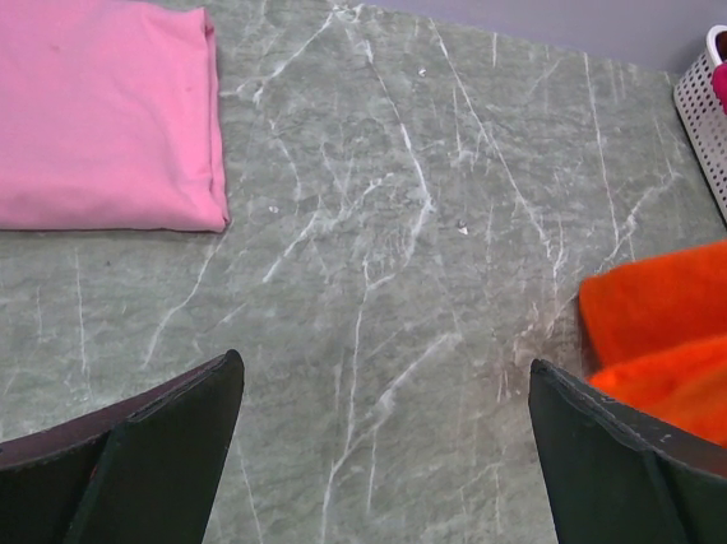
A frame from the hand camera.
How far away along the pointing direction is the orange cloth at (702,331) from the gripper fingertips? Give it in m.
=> Around 0.156 meters to go.
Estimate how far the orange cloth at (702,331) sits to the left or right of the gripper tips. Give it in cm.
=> Roughly 23.9 centimeters right for the orange cloth at (702,331).
